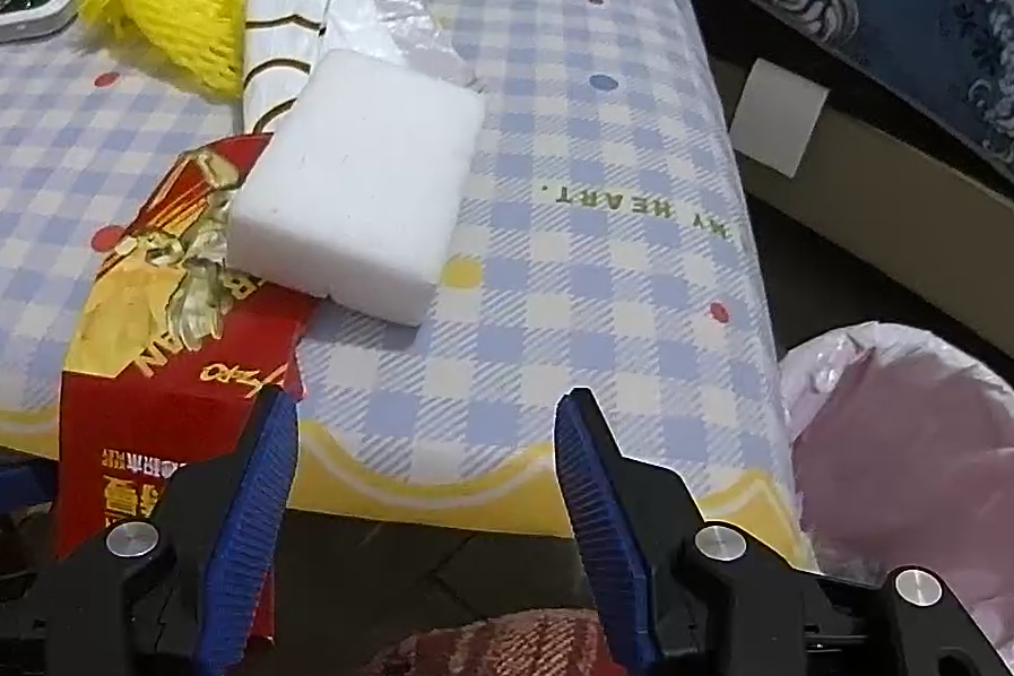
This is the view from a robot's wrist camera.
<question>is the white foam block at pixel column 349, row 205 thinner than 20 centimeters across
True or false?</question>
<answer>True</answer>
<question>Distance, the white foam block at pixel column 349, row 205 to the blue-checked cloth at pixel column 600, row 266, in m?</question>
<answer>0.094</answer>
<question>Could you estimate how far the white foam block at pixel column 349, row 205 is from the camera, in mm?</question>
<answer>222</answer>
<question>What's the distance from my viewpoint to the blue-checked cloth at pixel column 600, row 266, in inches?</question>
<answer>9.8</answer>
